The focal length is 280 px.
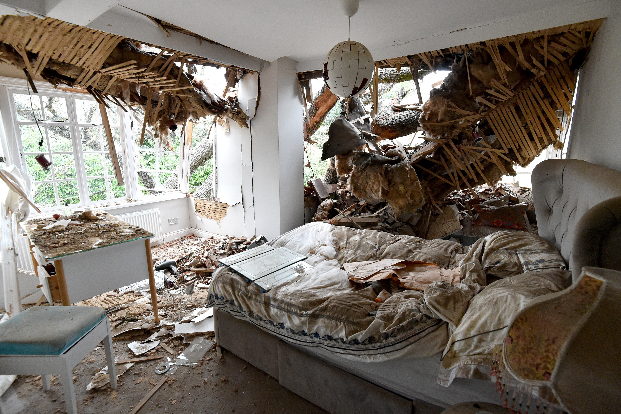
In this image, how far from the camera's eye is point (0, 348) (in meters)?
1.49

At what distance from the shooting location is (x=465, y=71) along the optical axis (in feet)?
10.3

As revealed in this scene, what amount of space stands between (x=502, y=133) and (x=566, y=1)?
129 centimetres

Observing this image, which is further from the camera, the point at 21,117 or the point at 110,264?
the point at 21,117

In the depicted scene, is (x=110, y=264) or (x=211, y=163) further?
(x=211, y=163)

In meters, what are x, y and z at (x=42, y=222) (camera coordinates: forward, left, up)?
(2.80, 2.66, -0.16)

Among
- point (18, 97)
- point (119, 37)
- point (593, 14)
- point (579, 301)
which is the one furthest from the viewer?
point (18, 97)

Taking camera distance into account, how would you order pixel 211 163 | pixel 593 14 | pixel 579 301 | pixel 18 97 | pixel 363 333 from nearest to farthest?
pixel 579 301
pixel 363 333
pixel 593 14
pixel 18 97
pixel 211 163

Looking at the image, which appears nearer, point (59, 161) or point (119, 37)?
point (119, 37)

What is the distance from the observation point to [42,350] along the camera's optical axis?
148 cm

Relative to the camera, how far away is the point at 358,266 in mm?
2240

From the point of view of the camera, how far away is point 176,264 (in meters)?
4.02

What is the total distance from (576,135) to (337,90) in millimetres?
2212

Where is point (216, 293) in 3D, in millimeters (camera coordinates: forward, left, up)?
(2186, 724, -669)

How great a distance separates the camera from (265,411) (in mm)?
1784

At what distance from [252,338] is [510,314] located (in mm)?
1619

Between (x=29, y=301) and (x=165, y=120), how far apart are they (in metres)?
2.55

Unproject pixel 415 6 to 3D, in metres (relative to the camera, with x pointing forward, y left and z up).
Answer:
(2.28, -0.85, 1.62)

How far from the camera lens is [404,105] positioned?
14.3 ft

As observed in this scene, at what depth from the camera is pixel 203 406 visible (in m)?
1.84

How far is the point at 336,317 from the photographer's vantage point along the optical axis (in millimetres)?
1617

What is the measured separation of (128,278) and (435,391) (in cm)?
241

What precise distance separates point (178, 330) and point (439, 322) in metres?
2.25
